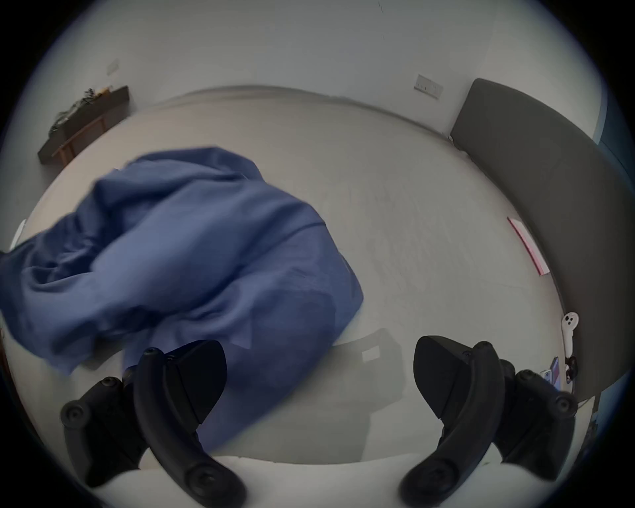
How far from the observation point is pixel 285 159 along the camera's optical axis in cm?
26.4

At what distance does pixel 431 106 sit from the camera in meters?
0.762

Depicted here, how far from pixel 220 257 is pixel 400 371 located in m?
0.153

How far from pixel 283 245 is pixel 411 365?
13.7 cm

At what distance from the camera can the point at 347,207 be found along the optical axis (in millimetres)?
217

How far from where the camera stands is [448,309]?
6.27 inches

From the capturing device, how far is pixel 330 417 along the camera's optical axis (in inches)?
3.73

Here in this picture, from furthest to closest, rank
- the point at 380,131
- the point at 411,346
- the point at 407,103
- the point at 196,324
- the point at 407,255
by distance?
the point at 407,103 > the point at 380,131 > the point at 407,255 > the point at 411,346 > the point at 196,324

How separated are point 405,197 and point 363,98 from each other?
3.169ft

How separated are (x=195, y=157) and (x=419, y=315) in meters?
0.263

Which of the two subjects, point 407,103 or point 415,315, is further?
point 407,103

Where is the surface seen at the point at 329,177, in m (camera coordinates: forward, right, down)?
(0.251, 0.018, -0.109)

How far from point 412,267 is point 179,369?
20.4cm

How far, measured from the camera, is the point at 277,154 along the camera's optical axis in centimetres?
27.0

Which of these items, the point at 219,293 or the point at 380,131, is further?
the point at 380,131

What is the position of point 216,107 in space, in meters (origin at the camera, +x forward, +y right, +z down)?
(0.446, -0.337, -0.492)

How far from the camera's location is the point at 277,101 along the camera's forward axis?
536 mm

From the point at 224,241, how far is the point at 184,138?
0.380 metres

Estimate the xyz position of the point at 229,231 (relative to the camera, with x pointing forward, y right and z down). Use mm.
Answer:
(103, -52, -14)

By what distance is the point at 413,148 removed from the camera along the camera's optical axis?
44.6 centimetres

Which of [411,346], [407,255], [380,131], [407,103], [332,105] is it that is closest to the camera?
[411,346]

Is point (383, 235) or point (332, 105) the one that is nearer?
point (383, 235)

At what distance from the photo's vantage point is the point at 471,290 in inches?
7.08
